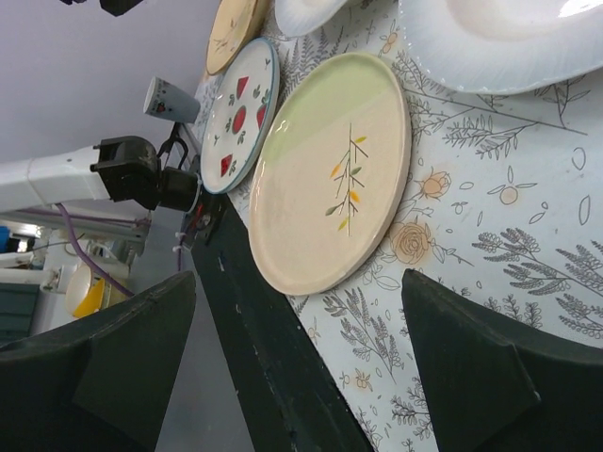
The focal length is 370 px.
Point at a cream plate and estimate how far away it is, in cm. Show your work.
Location: (330, 179)
Opposite edges: (291, 294), (371, 55)
Apparent size = √((371 − 291)² + (294 − 55)²) = 252 px
Physical size ≈ 19.9 cm
Distance from the camera = focal length × physical size ÷ apparent size = 370 × 19.9 ÷ 252 = 29.2 cm
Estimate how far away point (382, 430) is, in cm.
22.3
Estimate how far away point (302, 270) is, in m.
0.310
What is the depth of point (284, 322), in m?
0.335
